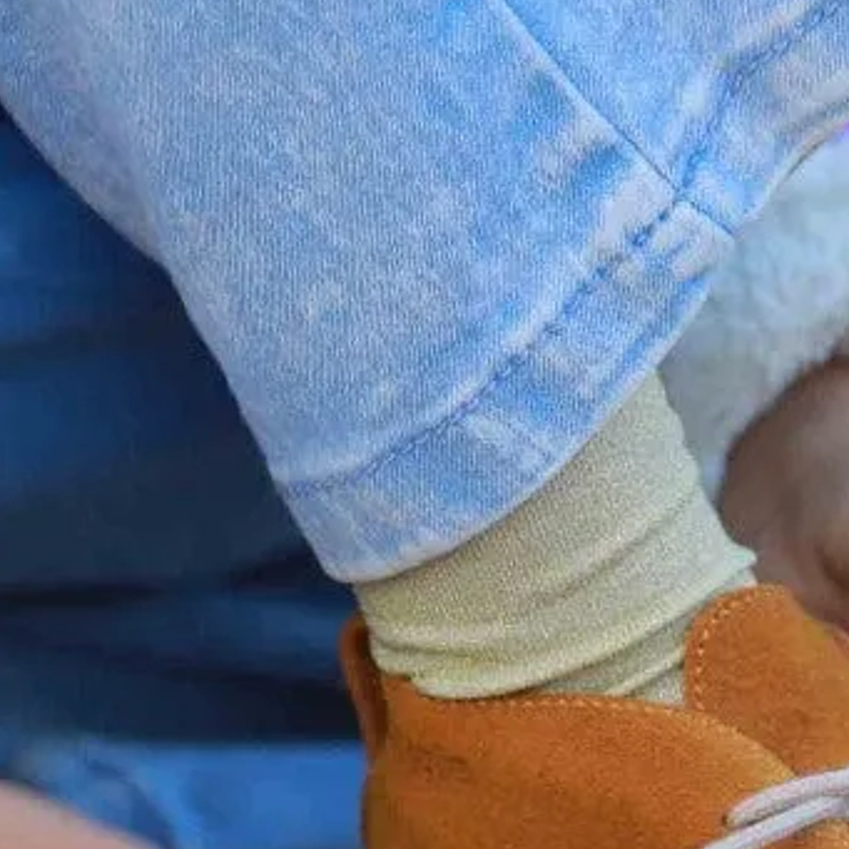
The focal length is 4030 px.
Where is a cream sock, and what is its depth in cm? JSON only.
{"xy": [573, 578], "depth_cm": 63.5}
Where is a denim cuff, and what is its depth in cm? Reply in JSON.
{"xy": [718, 205], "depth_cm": 61.7}
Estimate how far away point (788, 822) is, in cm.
62.5
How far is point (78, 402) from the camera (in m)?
0.72
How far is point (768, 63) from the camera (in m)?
0.62
